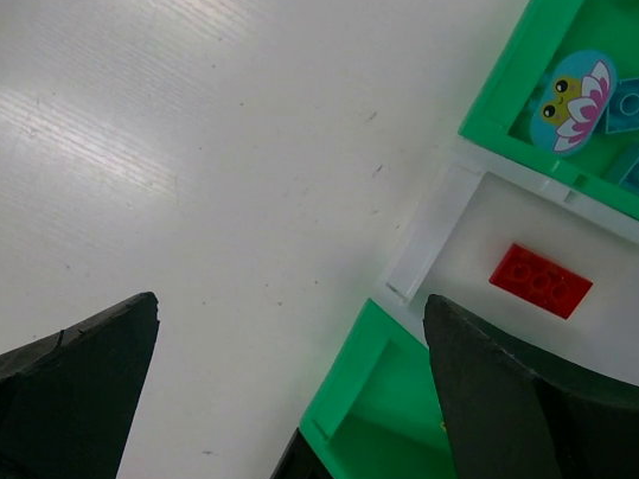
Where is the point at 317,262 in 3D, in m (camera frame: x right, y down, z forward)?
(-0.002, 0.017, 0.345)

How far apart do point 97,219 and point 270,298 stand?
0.458 ft

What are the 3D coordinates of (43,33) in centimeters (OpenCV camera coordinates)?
(-18.1, -13.5, 29.8)

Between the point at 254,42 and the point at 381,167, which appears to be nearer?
the point at 254,42

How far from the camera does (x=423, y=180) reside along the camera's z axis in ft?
1.075

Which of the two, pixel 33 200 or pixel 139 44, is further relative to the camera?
pixel 33 200

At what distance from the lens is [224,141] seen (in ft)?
1.047

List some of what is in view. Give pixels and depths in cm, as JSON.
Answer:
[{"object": "red brick", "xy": [540, 280], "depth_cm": 32.4}, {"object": "white tray", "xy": [439, 218], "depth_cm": 29.4}, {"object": "green bins", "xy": [516, 77], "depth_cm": 27.1}]

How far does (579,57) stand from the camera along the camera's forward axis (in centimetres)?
27.2

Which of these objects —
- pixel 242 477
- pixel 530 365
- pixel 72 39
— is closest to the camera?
pixel 530 365

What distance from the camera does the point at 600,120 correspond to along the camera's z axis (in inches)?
11.67

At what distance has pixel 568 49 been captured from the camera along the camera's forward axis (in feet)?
0.983

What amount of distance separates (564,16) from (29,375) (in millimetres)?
295

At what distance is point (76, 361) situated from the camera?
0.097m

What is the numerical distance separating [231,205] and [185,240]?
44mm

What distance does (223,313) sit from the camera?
0.358 metres

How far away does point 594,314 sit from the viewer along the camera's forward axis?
1.152 ft

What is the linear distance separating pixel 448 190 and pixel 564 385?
0.225 meters
